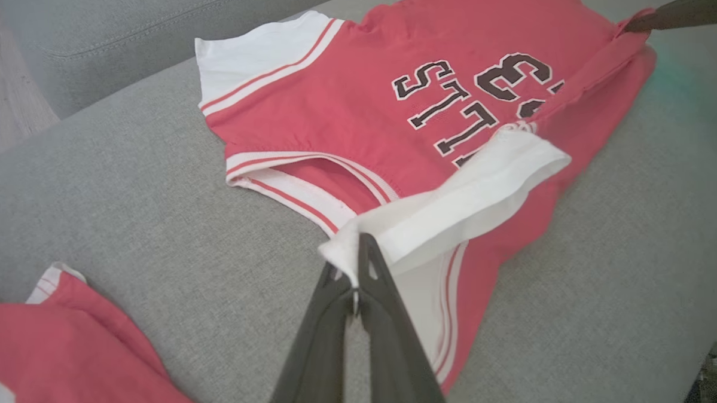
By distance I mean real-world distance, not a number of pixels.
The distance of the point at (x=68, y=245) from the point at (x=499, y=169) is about 10 inches.
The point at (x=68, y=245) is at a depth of 7 inches.
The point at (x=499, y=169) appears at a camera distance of 5 inches.
